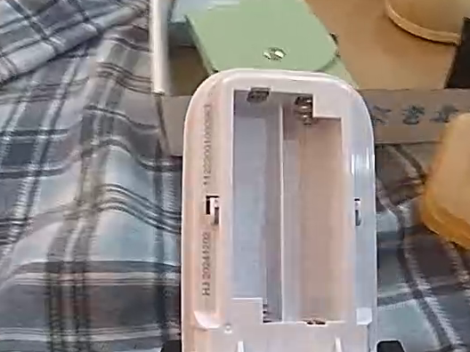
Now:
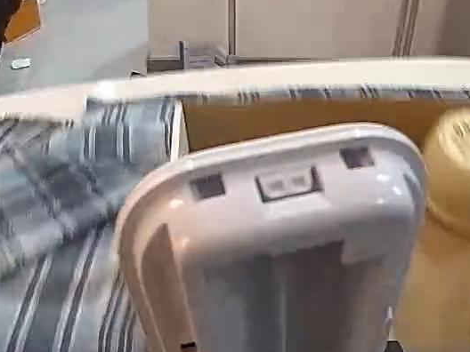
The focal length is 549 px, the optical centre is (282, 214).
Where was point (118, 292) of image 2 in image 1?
[103, 79]
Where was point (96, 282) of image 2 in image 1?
[82, 82]
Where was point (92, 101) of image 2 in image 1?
out of view
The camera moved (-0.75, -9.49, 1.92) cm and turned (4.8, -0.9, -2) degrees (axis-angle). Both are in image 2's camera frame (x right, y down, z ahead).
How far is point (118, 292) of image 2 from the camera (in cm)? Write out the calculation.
In image 1: (103, 79)
Lens distortion: too large to triangulate
Estimated depth ≈ 27.6 cm
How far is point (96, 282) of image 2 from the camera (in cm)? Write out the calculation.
In image 1: (82, 82)
Lens distortion: too large to triangulate
Estimated depth ≈ 29.1 cm
